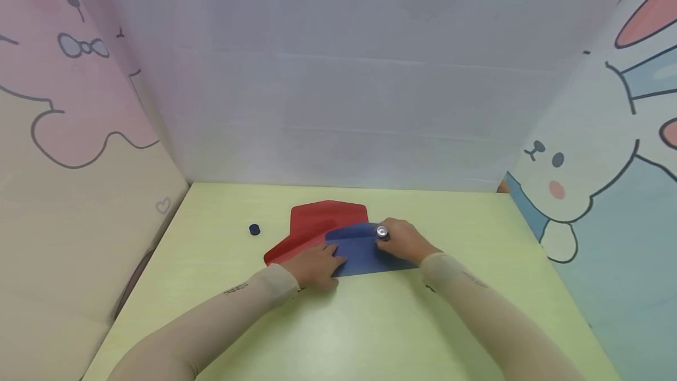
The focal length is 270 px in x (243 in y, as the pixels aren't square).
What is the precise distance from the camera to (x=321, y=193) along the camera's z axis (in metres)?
0.808

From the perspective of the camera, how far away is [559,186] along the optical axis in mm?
650

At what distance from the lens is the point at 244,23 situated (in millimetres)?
559

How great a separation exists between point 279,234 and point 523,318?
0.527 meters

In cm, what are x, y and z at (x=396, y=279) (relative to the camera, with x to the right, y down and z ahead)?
(13.6, 23.0, 63.3)

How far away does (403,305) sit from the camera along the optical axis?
0.596 metres

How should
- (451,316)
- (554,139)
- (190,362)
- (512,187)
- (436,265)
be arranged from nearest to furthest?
(190,362), (436,265), (451,316), (554,139), (512,187)

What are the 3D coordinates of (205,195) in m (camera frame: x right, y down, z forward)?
(-0.393, 0.019, 0.788)

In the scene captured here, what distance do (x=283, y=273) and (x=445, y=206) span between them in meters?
0.567

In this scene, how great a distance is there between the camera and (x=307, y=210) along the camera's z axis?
30.04 inches

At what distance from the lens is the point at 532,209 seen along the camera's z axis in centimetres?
73.7

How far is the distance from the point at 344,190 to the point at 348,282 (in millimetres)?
314

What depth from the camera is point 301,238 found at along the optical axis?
0.696m

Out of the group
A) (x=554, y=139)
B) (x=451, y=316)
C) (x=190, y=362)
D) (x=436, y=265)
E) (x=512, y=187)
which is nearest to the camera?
(x=190, y=362)

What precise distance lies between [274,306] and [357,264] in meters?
0.260

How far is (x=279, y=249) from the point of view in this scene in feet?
2.186

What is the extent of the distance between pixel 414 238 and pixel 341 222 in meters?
0.223

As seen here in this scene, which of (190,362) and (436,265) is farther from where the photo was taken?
(436,265)

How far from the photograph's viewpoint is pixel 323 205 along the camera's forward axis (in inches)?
30.56

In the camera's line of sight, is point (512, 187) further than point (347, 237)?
Yes

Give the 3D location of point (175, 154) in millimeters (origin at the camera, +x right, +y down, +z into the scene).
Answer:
(-459, -113, 749)

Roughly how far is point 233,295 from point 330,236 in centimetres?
32.5
